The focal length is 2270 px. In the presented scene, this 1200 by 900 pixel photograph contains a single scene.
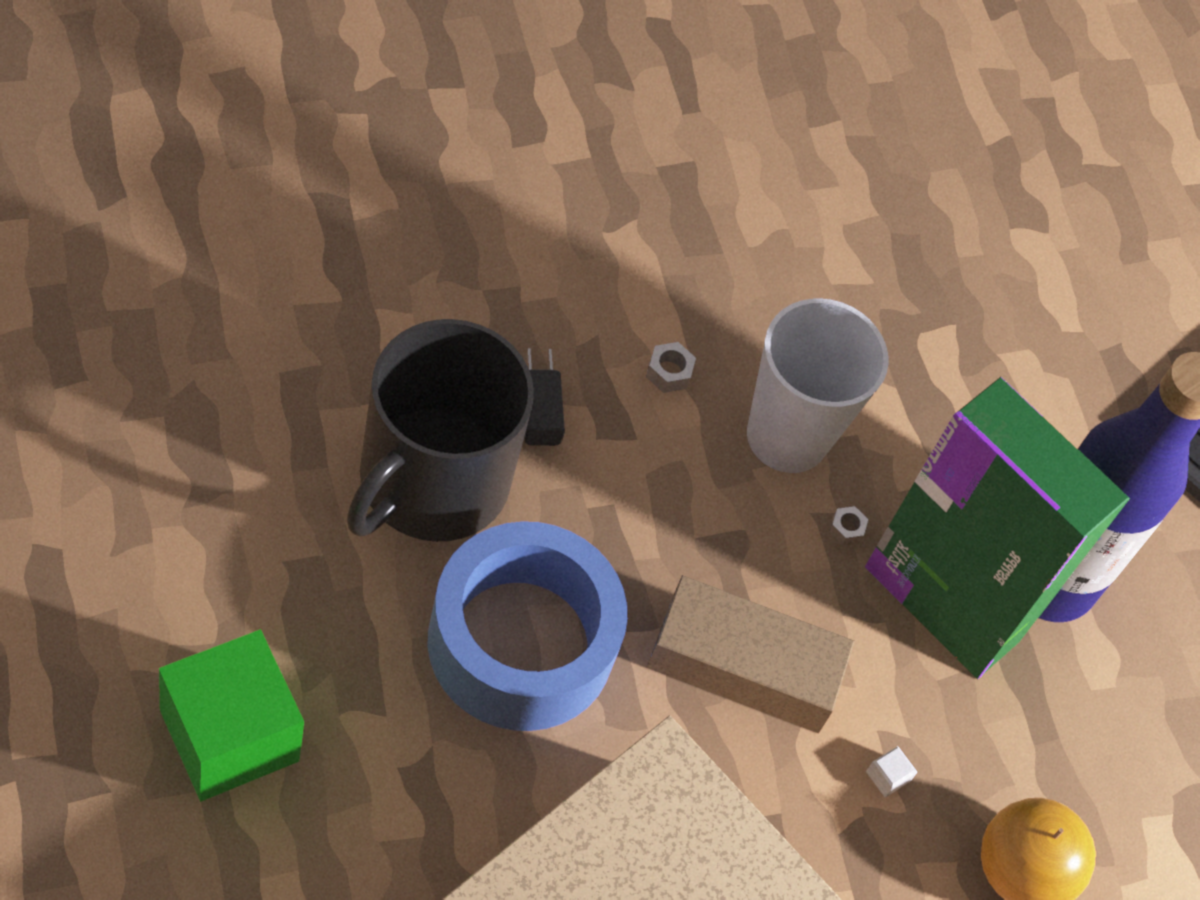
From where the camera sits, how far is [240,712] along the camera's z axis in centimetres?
116.6

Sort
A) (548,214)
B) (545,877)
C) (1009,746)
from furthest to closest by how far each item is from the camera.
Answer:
1. (548,214)
2. (1009,746)
3. (545,877)

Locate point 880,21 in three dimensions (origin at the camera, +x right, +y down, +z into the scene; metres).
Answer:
(0.190, -0.291, 1.541)

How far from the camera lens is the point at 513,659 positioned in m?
1.267

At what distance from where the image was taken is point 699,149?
1.463m

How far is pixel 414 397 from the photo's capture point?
131.6 centimetres

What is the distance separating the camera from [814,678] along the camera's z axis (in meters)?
1.254

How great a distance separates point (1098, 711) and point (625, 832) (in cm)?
32.5

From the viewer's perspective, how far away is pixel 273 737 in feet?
3.834

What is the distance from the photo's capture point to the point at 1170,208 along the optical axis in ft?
4.926

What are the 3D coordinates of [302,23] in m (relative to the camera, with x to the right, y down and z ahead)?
(-0.192, -0.275, 1.462)

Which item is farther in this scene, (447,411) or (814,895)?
(447,411)

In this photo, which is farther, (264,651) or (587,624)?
(587,624)

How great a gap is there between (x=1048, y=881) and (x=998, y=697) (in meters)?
0.134

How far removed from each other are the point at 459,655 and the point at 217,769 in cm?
14.0

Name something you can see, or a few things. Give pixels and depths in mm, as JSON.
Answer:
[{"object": "nut", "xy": [854, 519], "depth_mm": 1341}]

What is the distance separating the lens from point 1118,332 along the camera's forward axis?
1445 mm

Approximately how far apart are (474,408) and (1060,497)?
352mm
